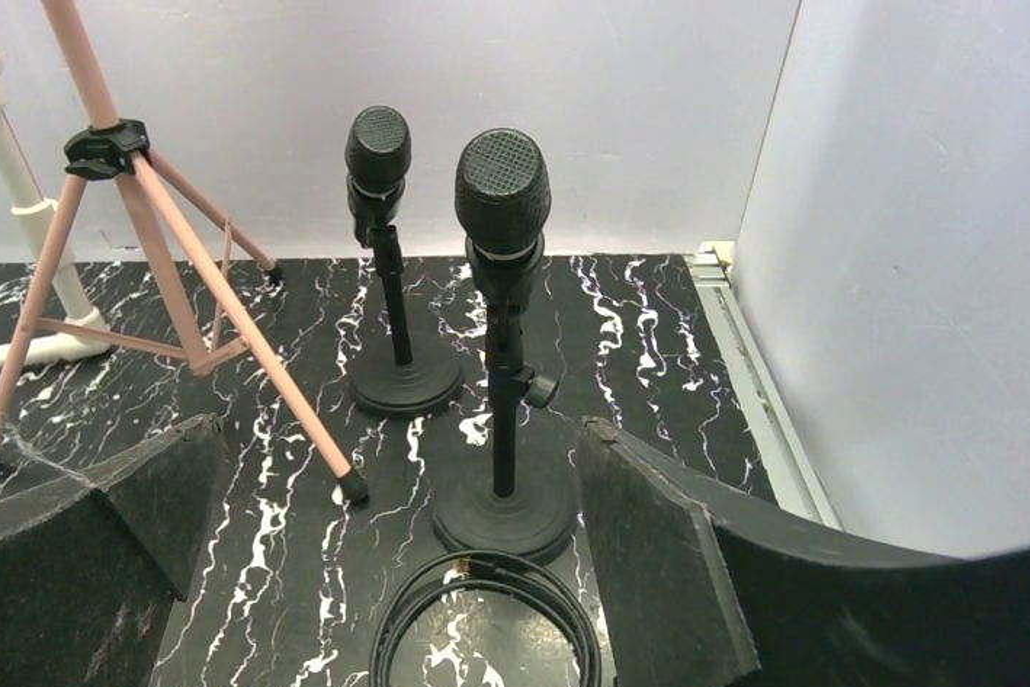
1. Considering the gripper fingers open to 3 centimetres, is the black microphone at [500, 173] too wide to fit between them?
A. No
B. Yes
B. Yes
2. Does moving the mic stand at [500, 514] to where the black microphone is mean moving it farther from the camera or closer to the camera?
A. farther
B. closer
B. closer
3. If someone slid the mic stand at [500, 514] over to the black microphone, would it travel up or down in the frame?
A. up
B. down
A. up
